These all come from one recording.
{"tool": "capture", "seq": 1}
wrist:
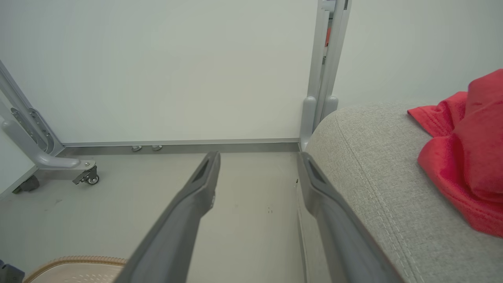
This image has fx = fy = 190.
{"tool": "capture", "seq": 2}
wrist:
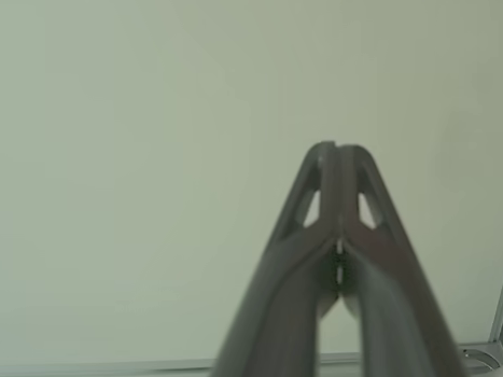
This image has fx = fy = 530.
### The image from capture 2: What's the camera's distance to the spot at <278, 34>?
about 702 mm

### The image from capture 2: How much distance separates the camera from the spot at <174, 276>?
about 982 mm

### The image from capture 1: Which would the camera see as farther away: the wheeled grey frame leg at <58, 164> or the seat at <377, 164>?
the wheeled grey frame leg

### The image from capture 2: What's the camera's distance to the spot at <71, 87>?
about 771 mm

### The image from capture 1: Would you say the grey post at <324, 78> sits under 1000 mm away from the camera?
yes

